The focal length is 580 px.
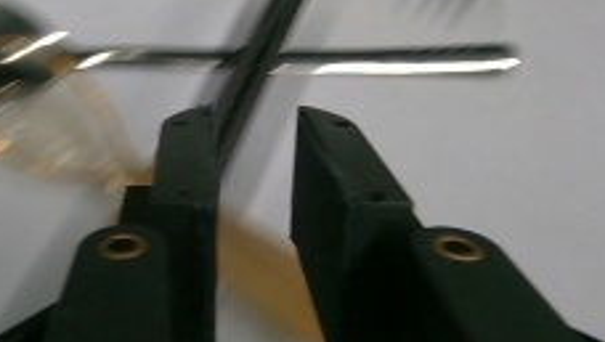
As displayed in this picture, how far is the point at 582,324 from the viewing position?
159mm

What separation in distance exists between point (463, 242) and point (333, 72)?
0.11m

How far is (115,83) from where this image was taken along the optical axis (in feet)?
0.50

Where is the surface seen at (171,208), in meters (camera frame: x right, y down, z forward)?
(-0.017, 0.005, 0.074)

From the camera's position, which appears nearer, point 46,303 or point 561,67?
point 46,303

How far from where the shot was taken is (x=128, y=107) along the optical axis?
0.497ft

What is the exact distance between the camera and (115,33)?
0.16 m

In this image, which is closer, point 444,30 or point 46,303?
point 46,303

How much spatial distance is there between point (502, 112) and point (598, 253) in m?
0.04

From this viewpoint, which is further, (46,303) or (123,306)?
(46,303)

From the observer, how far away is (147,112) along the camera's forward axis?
0.501ft

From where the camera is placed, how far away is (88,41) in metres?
0.16

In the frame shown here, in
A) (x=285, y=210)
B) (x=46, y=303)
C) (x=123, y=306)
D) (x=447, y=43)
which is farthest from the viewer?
(x=447, y=43)

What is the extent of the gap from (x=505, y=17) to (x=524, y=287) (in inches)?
6.08

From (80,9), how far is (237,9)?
4.8 cm

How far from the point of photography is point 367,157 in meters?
0.09

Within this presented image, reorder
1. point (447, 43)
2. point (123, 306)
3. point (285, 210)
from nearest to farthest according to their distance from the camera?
point (123, 306) < point (285, 210) < point (447, 43)

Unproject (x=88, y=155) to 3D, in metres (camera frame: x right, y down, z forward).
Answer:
(-0.055, -0.004, 0.141)

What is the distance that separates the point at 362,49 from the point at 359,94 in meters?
0.02

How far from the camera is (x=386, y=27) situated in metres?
0.19

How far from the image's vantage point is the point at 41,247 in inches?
5.11

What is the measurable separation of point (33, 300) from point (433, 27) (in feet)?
0.47

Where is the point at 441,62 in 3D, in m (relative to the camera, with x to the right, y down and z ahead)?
(0.042, -0.034, 0.186)
